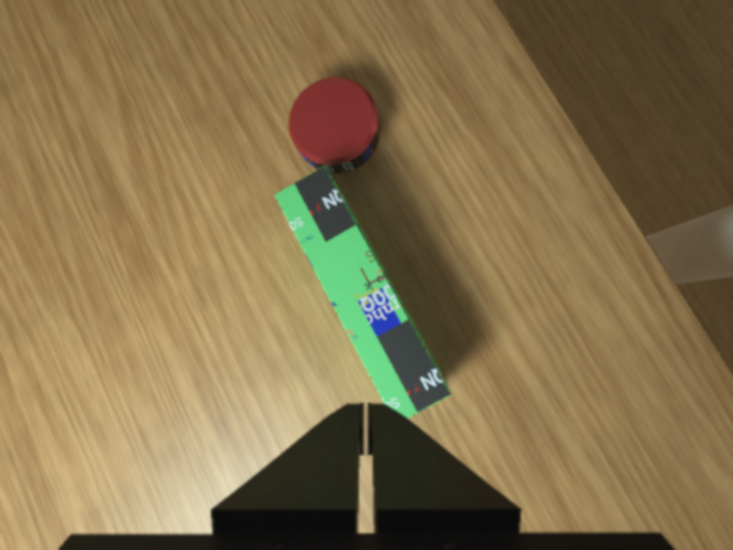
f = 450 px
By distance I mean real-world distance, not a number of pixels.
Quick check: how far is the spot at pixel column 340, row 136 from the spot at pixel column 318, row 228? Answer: around 10 cm
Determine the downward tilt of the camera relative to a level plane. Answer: around 81°
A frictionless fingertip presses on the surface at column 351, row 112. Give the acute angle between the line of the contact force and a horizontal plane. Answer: around 90°
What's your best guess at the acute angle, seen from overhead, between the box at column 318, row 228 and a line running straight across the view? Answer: around 61°
